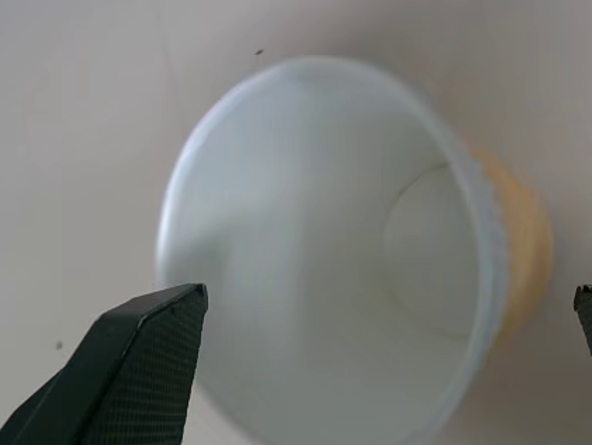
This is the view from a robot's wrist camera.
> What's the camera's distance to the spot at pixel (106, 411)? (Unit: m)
0.063 metres
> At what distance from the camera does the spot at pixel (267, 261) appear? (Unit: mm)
136 millimetres
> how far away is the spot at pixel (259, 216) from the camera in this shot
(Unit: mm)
133 millimetres
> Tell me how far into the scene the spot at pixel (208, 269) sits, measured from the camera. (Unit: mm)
127 millimetres
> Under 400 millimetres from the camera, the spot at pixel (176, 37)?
yes
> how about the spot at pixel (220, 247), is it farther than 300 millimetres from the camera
no
